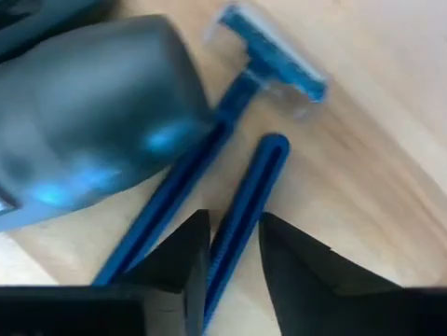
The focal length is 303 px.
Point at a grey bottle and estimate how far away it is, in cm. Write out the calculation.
Position in the image: (65, 140)
Opposite edges: (8, 61), (75, 209)
Size in pixels = sqrt((75 - 8)^2 + (209 - 61)^2) = 162 px
True size ≈ 4.1 cm
Distance = focal length * true size / size in pixels = 303 * 4.1 / 162 = 7.7 cm
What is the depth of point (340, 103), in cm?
10.8
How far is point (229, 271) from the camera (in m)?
0.111
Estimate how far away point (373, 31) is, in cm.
10.7
